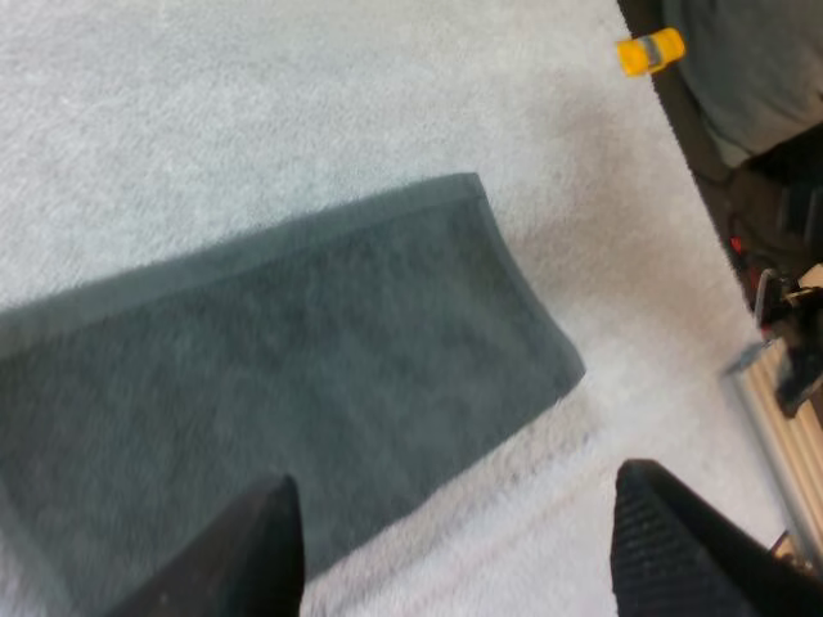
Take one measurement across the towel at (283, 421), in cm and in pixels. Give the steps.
Actual span ≈ 14.2 cm
Endpoints: (227, 244), (330, 566)
Apparent span = √((330 − 227)² + (566 − 244)²) = 338 px
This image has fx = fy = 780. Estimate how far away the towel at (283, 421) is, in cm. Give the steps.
Distance from the camera = focal length × actual span / apparent span = 780 × 14.2 / 338 = 32.8 cm
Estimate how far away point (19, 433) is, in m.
0.27
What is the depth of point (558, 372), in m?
0.46
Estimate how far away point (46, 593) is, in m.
0.26
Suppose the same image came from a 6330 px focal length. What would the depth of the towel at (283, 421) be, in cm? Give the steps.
Distance from the camera = focal length × actual span / apparent span = 6330 × 14.2 / 338 = 265.9 cm
